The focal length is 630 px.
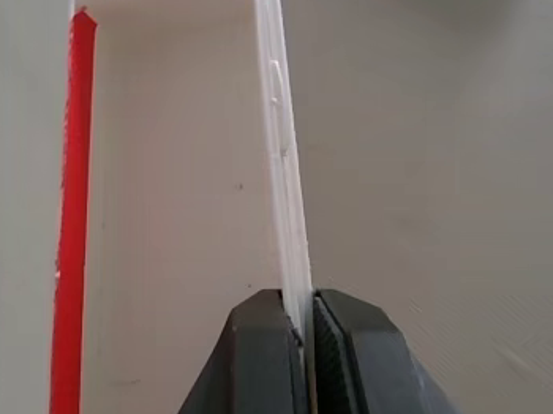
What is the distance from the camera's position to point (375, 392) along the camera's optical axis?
6.5cm

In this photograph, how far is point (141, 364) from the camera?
0.107 m

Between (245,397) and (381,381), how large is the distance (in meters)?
0.015

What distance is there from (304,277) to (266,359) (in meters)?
0.025

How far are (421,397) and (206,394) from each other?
2.4 centimetres

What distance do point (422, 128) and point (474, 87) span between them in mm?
20

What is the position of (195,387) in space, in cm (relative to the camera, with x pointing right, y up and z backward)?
(-0.9, -2.1, -7.0)

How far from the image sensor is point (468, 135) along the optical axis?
152mm

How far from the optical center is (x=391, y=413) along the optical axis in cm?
6.3

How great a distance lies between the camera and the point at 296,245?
0.316 ft

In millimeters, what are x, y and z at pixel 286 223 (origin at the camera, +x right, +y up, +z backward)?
(2, -3, -99)

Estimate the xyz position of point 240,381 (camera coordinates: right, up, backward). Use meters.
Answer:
(-0.004, -0.019, -0.066)

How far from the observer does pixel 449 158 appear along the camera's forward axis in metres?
0.148

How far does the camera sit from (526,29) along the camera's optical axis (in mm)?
171

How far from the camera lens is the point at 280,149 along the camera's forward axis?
10.9cm

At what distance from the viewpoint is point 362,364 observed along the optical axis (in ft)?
0.227
